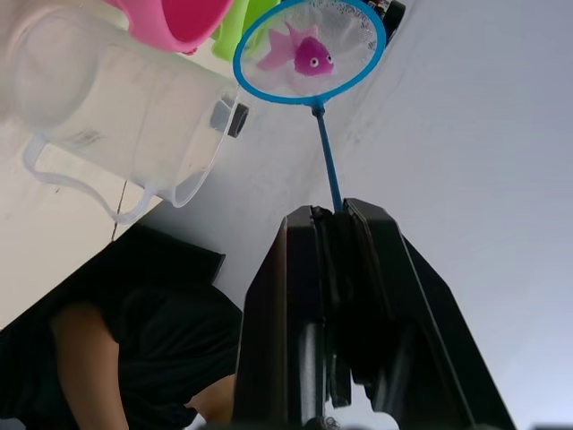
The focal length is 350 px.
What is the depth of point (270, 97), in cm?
19.4
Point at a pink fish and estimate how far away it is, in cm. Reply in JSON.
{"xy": [304, 52], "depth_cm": 18.0}
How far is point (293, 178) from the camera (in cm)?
86.5
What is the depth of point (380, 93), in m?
0.699
